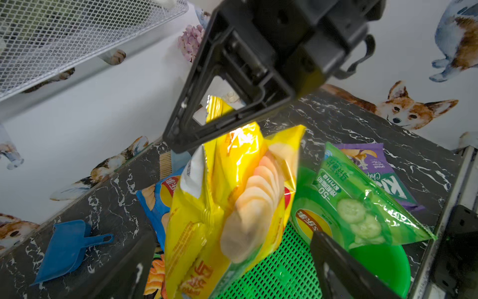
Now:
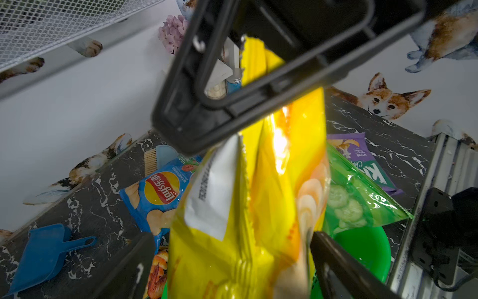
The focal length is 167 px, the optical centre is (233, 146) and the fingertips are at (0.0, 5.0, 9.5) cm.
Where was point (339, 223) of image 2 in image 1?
[355, 238]
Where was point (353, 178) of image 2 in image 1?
[371, 193]
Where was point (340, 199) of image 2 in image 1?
[357, 214]
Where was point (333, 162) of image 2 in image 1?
[350, 175]
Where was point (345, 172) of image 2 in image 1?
[363, 187]
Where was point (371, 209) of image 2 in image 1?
[390, 227]
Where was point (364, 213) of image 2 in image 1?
[382, 230]
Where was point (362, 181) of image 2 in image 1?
[381, 197]
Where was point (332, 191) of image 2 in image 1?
[348, 206]
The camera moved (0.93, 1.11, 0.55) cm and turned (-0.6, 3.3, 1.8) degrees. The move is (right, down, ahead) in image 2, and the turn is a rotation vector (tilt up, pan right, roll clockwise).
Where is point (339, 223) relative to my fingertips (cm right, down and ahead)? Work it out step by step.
In image 1: (355, 238)
Lens distortion: small
With the camera's turn undone = (355, 238) rotated by (0.6, -3.3, -1.8) degrees = (343, 229)
Parallax in y = 229 − 223 = 6 px, too small to triangulate
Depth by eye ≈ 27.0 cm
Right of the camera ≈ 17.2 cm
Down from the camera ≈ 11.7 cm
Offset = (right, down, depth) − fingertips = (17.2, 11.7, 27.0) − (0.0, 5.0, 9.5) = (17.2, 6.7, 17.5) cm
Between the fingers? no
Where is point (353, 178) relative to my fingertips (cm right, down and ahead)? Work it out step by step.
In image 1: (371, 193)
Lens distortion: small
With the camera's turn undone = (371, 193) rotated by (0.6, -3.3, -1.8) degrees = (356, 185)
Parallax in y = 185 − 178 = 7 px, too small to triangulate
Depth by eye ≈ 26.1 cm
Right of the camera ≈ 18.7 cm
Down from the camera ≈ 4.7 cm
Offset = (right, down, depth) − fingertips = (18.7, 4.7, 26.1) − (0.0, 5.0, 9.5) = (18.7, -0.3, 16.6) cm
Between the fingers? no
